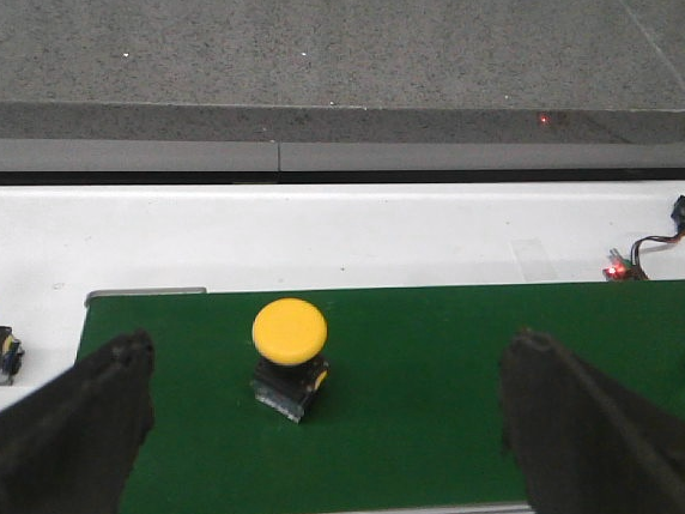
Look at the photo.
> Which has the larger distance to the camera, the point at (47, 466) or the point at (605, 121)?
The point at (605, 121).
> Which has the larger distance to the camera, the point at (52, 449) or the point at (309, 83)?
The point at (309, 83).
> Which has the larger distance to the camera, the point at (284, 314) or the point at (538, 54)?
The point at (538, 54).
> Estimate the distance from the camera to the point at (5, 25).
53.9 centimeters.
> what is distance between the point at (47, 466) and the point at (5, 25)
59.2 centimeters.
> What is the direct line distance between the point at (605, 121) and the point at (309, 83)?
26.6 centimeters.
